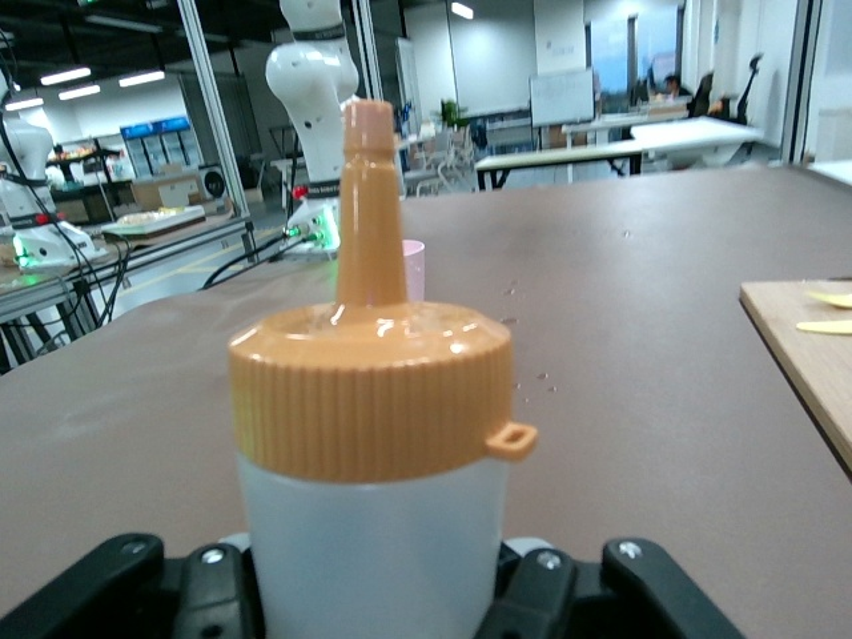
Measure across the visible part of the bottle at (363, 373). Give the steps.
True span ≈ 4.5 cm
Edge pixels: (232, 386), (509, 360)
Span in pixels = √((509 − 232)² + (386 − 360)²) = 278 px
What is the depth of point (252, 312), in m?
0.772
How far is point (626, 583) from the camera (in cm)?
9.6
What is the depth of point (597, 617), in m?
0.095
